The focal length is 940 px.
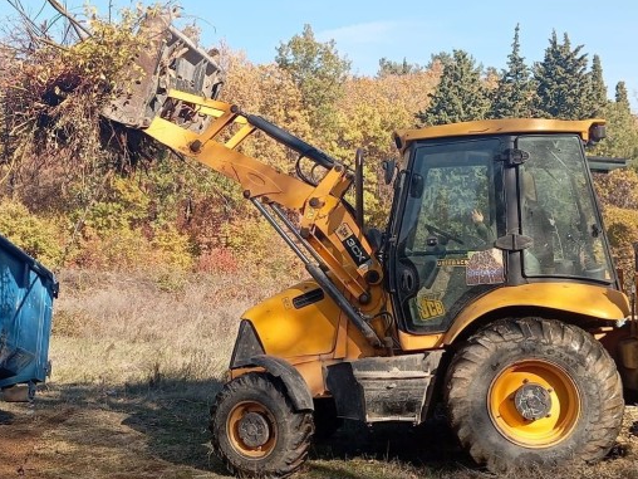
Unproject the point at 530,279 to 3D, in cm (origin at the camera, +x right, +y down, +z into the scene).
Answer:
(154, 30, 716)

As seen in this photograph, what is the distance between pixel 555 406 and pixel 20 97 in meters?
5.09

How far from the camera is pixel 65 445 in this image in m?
8.69

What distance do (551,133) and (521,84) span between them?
40.9 metres

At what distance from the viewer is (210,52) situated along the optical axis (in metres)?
8.70

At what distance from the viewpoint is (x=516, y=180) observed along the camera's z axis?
23.7ft

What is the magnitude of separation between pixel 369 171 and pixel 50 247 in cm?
1132

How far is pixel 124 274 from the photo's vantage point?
2437 centimetres

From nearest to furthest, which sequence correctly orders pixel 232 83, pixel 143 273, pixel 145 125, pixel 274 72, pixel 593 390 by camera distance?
pixel 593 390 → pixel 145 125 → pixel 143 273 → pixel 232 83 → pixel 274 72

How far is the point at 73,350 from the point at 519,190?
1121 cm

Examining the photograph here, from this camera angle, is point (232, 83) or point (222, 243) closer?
point (222, 243)

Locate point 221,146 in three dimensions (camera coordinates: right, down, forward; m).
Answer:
(-0.83, -0.79, 8.05)

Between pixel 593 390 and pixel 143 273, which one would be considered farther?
pixel 143 273

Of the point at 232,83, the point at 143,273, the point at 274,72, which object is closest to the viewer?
the point at 143,273

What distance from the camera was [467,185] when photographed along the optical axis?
290 inches

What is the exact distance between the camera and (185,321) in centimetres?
1860

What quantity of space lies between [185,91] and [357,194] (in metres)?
2.02

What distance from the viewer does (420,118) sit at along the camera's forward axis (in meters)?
43.0

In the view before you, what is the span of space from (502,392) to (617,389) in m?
0.76

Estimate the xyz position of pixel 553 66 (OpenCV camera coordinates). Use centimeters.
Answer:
(1101, -821, 4659)

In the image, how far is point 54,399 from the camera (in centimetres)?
1180

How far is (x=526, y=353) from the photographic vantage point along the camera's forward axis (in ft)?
22.5

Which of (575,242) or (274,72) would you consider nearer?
(575,242)
